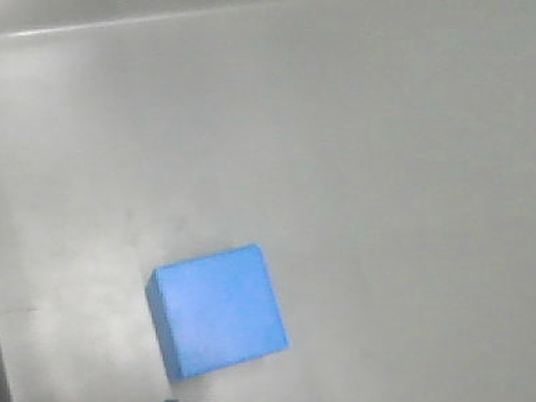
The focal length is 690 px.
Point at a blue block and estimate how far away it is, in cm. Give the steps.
Location: (214, 302)
Opposite edges: (199, 258), (230, 364)
Span in the image = sqrt((230 - 199)^2 + (364 - 258)^2) = 110 px
Real span ≈ 3.4 cm
Distance = focal length * real span / span in the image = 690 * 3.4 / 110 = 21.3 cm
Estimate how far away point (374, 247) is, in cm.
27.0
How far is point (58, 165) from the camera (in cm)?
24.4
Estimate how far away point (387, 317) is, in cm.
26.6
